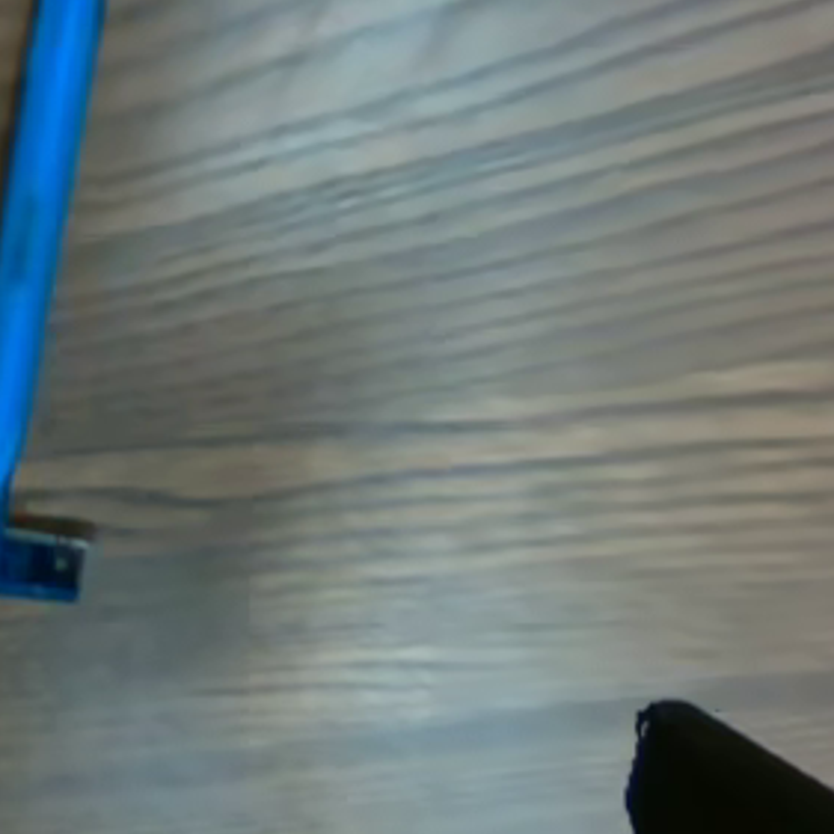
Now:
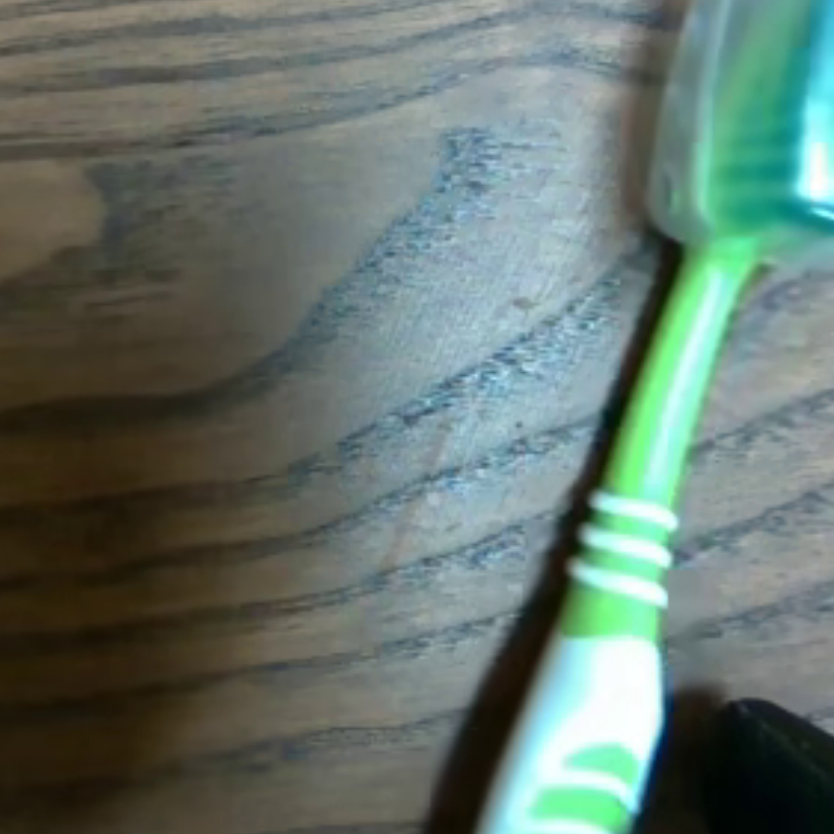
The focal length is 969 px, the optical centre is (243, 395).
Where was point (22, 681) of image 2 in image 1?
out of view
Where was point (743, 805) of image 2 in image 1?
on the gripper
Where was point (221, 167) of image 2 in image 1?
out of view
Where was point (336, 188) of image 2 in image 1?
out of view
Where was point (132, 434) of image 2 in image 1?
out of view
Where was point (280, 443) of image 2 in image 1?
out of view
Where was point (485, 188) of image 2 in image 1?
out of view
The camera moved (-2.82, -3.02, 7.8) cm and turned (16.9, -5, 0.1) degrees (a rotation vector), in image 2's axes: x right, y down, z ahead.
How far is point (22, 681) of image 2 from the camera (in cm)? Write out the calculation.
Match in image 1: out of view, so can't triangulate
Depth ≈ 10.1 cm
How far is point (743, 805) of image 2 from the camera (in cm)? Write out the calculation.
Match in image 1: it moves with the camera, so can't triangulate
Depth ≈ 8.8 cm
